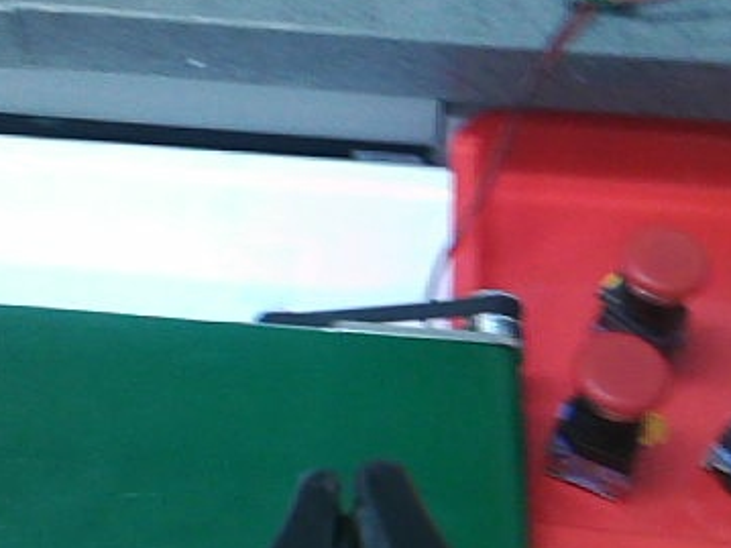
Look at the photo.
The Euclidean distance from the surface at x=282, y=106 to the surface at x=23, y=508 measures 277 millimetres.
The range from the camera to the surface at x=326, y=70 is 515 millimetres.
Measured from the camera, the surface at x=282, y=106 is 561 millimetres away.
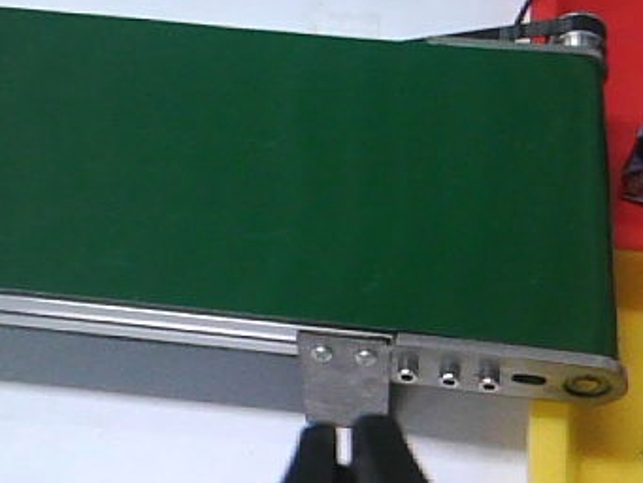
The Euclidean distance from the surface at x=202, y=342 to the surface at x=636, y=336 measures 184 millimetres.
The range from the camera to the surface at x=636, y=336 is 388 millimetres.
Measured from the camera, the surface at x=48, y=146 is 378 millimetres away.
